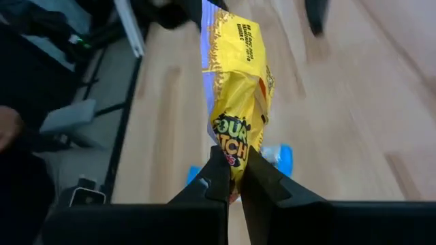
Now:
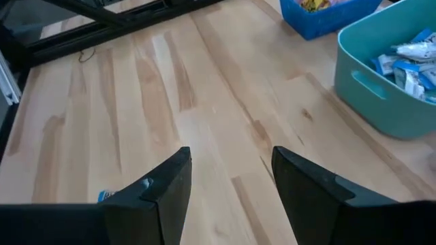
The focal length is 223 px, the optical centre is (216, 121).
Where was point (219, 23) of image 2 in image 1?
out of view
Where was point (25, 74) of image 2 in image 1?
[146, 32]
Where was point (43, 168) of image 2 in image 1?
[163, 115]
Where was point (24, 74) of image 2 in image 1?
[146, 32]
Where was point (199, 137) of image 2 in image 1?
[333, 96]
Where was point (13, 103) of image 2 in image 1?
[140, 55]
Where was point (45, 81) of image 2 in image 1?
[163, 34]
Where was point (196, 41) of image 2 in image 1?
out of view
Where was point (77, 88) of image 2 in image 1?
[191, 39]
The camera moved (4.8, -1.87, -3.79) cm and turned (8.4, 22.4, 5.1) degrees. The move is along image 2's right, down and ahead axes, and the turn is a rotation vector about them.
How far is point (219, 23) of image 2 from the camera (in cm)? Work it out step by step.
Match in image 1: out of view, so can't triangulate
Estimated depth ~ 46.5 cm
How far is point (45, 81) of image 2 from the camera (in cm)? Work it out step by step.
Match in image 1: (163, 34)
Lens distortion: small
With the camera's turn undone = (163, 34) rotated by (-8.4, -22.4, -5.1) degrees = (53, 67)
Disparity in y = 67 - 81 = -14 px
Pixels from centre = 67 - 121 = -54 px
Depth = (focal length * move down - pixels from centre * move ahead) / disparity = (223 * (-1.87) - (-54) * (-3.79)) / (-14) = (-417.01 - 204.66) / (-14) = -621.67 / (-14) = 44.4 cm
